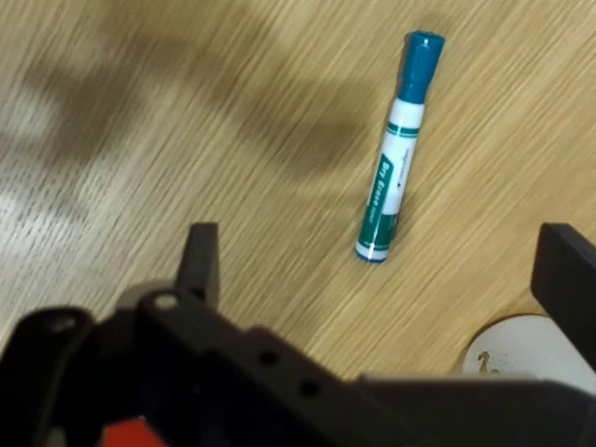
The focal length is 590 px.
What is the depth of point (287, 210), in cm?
33.7
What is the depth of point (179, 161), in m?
0.32
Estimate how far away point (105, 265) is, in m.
0.35
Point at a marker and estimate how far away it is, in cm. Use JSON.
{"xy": [425, 45], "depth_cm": 28.7}
